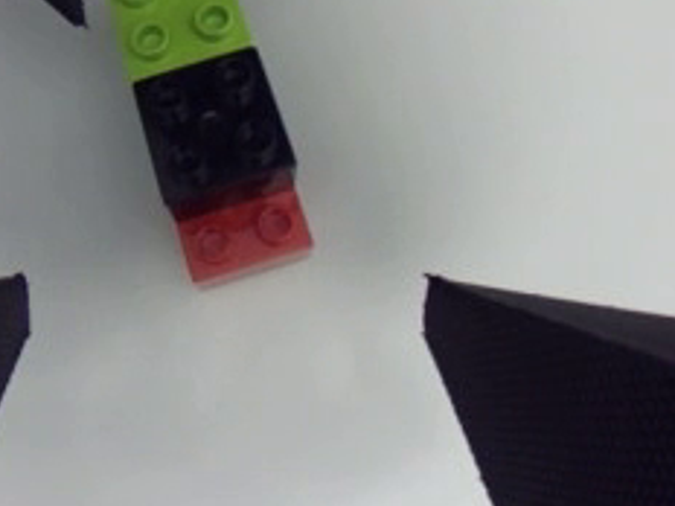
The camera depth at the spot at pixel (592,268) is 19 cm.
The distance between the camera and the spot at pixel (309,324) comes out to 18 cm.
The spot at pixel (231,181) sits 14 cm from the camera.
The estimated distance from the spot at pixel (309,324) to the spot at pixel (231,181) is 5 cm.
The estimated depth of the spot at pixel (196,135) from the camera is 14 cm.
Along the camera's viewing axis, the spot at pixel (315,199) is 19 cm out.
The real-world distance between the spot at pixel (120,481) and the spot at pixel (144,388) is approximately 3 cm.
